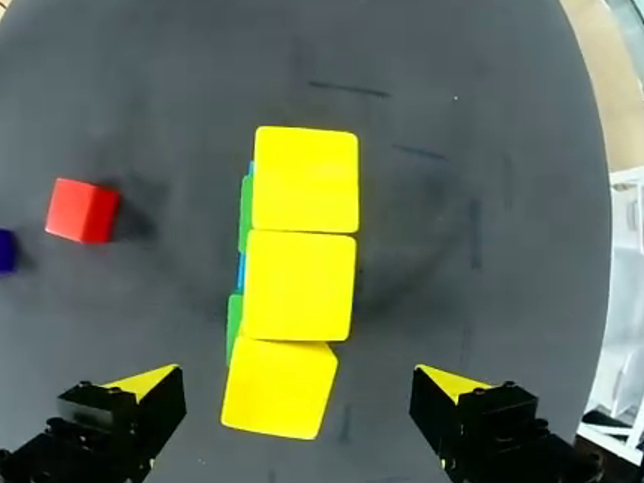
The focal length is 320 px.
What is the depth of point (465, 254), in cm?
18.9
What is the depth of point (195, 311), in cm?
16.7
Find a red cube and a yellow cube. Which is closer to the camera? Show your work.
Red cube: at (81, 213), depth ≈ 13.0 cm
Yellow cube: at (304, 168), depth ≈ 8.7 cm
Comparison: 8.7 < 13.0
Closer: yellow cube
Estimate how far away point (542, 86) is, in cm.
19.9
